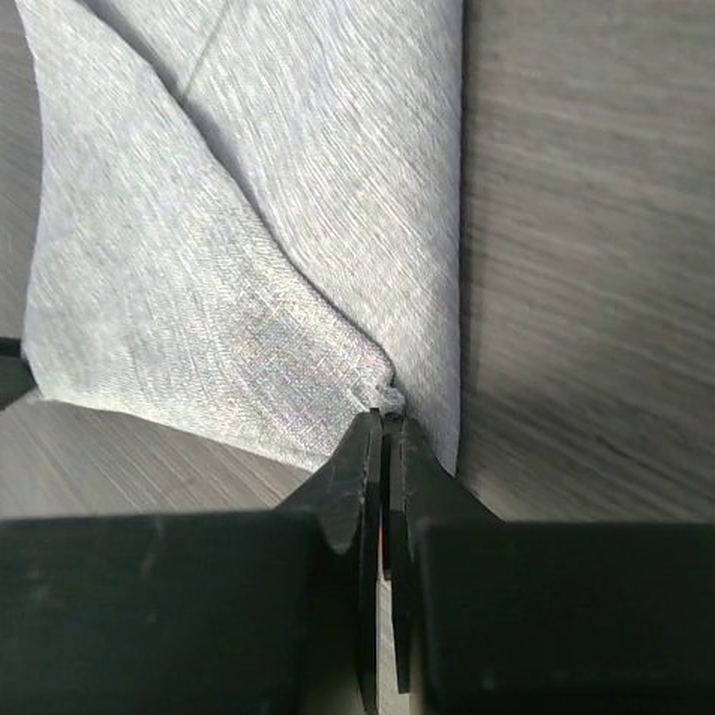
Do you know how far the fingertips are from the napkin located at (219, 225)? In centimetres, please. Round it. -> The napkin located at (219, 225) lies roughly 9 centimetres from the fingertips.
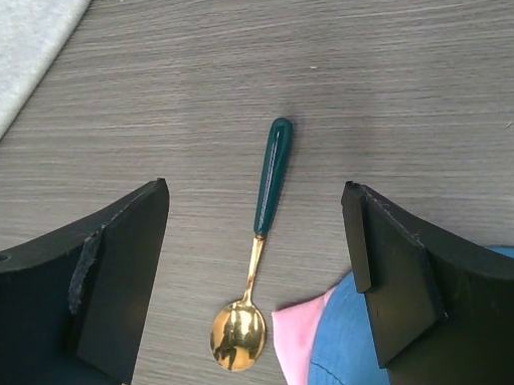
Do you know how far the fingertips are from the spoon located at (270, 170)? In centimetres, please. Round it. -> The spoon located at (270, 170) lies roughly 12 centimetres from the fingertips.
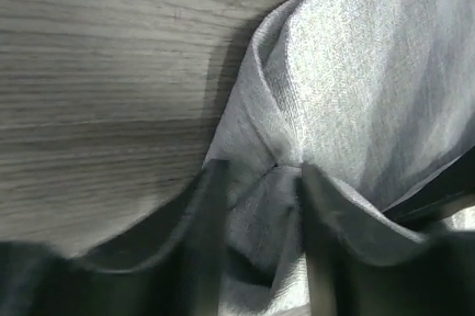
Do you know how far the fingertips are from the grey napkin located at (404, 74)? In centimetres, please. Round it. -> The grey napkin located at (404, 74) lies roughly 11 centimetres from the fingertips.
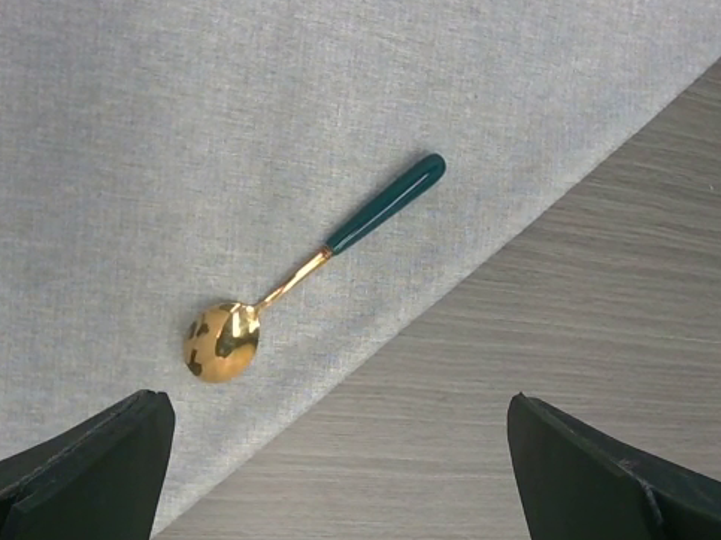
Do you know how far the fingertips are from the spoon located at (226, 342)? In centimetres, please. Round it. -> The spoon located at (226, 342) lies roughly 17 centimetres from the fingertips.
